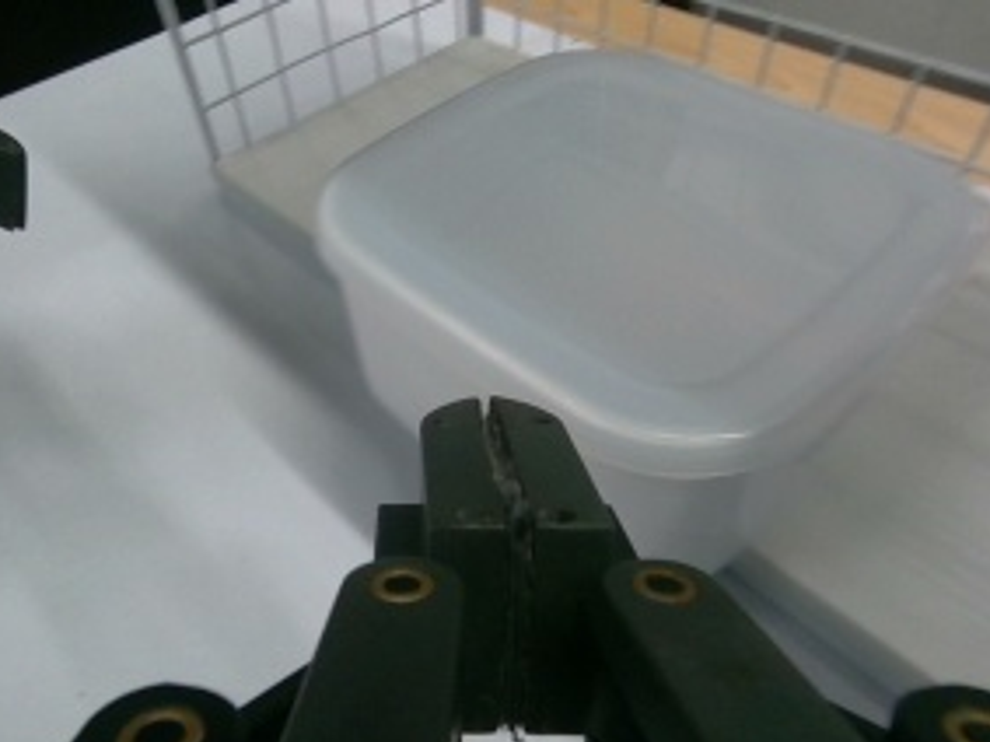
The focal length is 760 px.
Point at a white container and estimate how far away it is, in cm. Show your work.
Position in the image: (631, 250)
Edges: (393, 138), (856, 393)
Span in pixels = √((856 − 393)² + (393 − 138)²) = 529 px
Real span ≈ 12.3 cm
Distance from the camera = focal length × real span ÷ span in pixels = 760 × 12.3 ÷ 529 = 17.7 cm
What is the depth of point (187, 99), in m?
0.39
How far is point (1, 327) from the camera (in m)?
0.29
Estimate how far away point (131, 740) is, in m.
0.06
